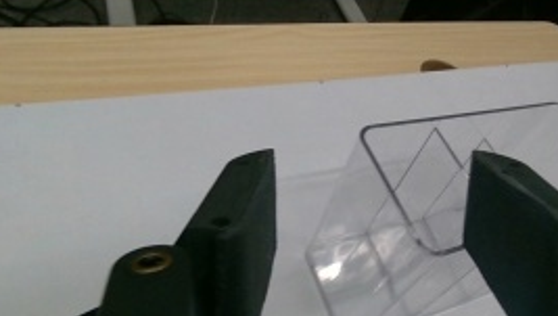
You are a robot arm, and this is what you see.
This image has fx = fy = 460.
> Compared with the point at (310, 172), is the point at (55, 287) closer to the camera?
Yes.
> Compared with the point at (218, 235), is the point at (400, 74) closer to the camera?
No.
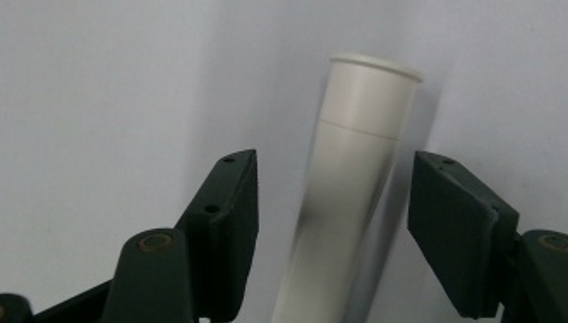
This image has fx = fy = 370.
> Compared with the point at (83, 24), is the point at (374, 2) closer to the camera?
Yes.
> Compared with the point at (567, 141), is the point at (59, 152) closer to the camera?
No.
